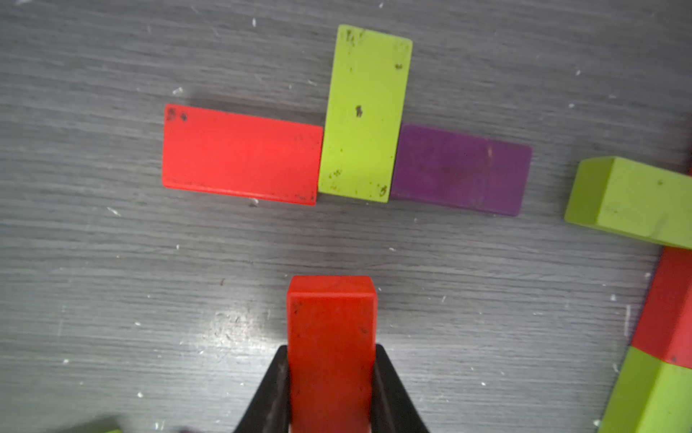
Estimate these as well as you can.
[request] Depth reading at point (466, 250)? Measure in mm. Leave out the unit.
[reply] 117
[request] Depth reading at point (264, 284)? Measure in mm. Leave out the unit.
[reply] 113
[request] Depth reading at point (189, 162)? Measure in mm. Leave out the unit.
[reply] 93
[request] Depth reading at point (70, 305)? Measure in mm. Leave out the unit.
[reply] 109
